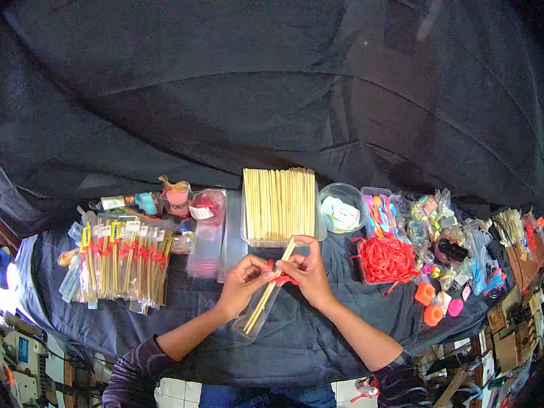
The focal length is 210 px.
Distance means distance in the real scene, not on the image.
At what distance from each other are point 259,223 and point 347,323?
303 millimetres

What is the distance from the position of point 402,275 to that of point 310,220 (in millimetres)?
273

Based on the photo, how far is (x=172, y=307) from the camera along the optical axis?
37.2 cm

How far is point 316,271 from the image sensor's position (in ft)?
1.134

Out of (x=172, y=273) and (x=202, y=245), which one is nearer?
(x=172, y=273)

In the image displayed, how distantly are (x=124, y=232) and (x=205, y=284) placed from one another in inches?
9.63

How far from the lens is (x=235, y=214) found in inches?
21.65

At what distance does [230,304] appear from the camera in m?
0.317

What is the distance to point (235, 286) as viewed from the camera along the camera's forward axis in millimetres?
333

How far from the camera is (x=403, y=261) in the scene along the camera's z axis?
435 millimetres

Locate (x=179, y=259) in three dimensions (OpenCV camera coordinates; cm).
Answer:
(-21.3, 13.0, 44.4)

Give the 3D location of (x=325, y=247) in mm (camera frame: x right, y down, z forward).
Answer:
(135, 108, 510)

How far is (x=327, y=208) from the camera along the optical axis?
54.5 centimetres

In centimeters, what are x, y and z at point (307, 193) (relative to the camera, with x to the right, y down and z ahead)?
(9.3, -2.7, 53.9)

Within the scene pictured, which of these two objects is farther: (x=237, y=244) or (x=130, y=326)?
(x=237, y=244)

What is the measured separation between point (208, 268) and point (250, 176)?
0.249m

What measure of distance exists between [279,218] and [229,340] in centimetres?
30.7

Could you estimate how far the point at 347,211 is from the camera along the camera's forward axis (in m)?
0.547

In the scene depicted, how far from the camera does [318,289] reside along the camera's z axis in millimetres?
330

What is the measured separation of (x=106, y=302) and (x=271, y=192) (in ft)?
1.652

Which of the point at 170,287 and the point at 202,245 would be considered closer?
the point at 170,287
